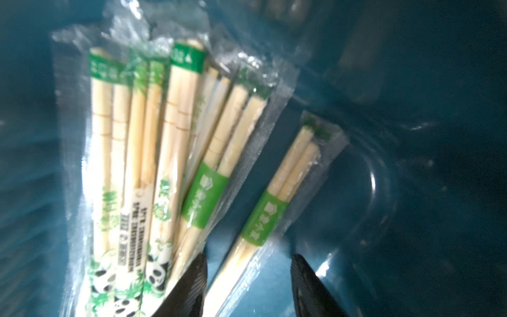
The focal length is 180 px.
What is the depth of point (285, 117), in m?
0.069
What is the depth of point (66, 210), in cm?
7.8
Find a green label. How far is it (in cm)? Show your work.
Pixel: (270, 208)
Opposite edges: (250, 243), (276, 197)
Span in pixels = √((276 − 250)² + (243 − 197)²) = 53 px
Actual span ≈ 2.5 cm
Distance from the camera = focal length × actual span ÷ span in pixels = 180 × 2.5 ÷ 53 = 8.5 cm
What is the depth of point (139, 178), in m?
0.064
